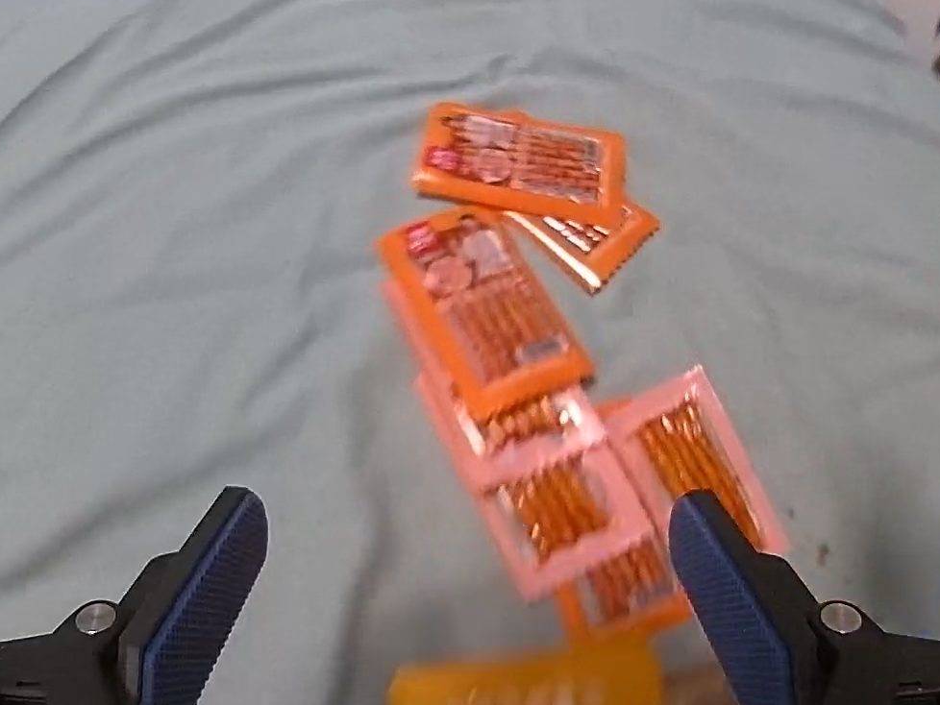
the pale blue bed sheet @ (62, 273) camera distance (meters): 0.26
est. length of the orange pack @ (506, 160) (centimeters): 11
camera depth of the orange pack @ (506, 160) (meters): 0.31
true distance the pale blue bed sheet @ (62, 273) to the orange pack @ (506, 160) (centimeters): 25
